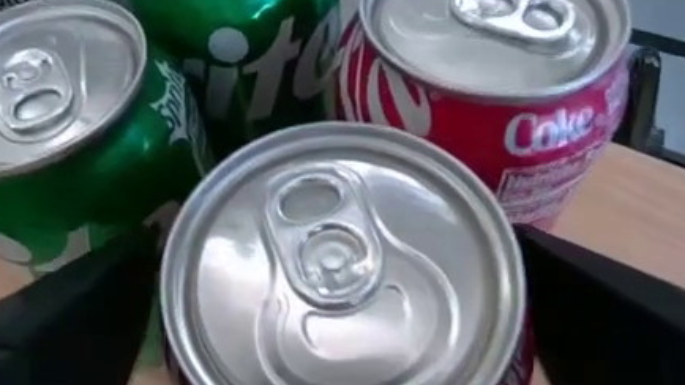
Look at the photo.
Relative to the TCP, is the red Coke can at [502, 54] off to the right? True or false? True.
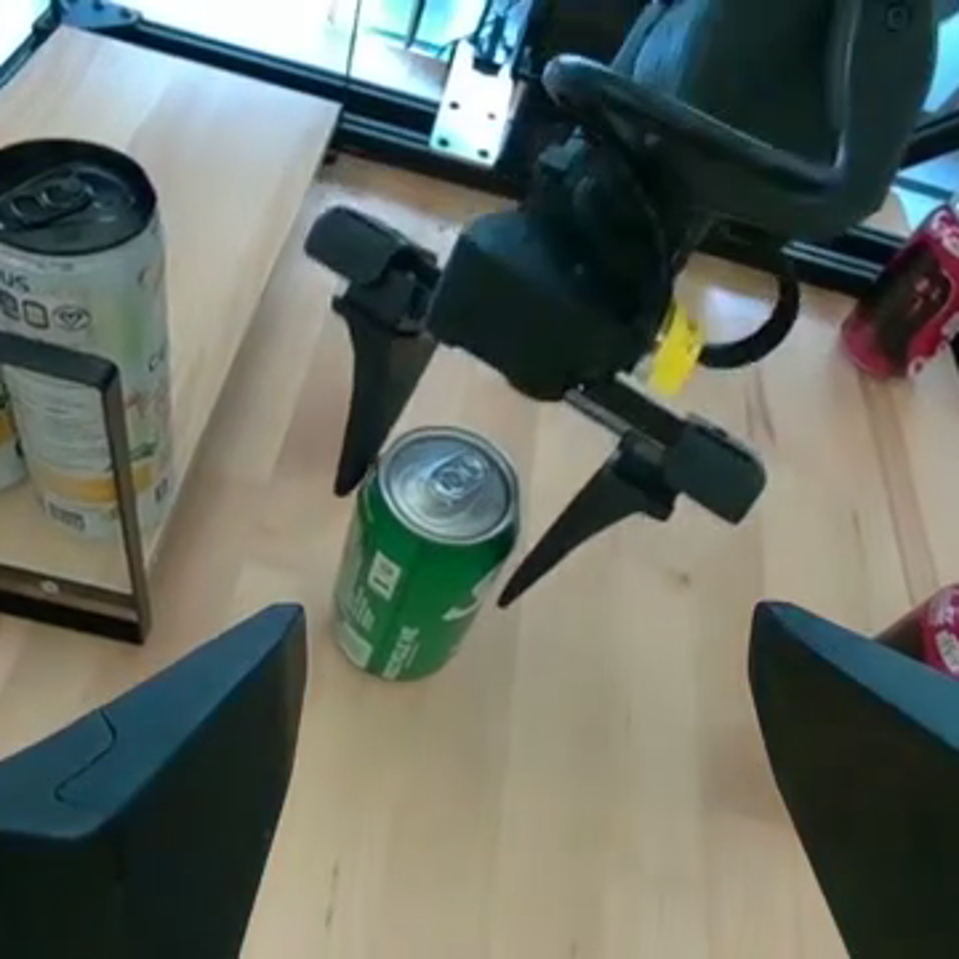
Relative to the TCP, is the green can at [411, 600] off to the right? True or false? False.
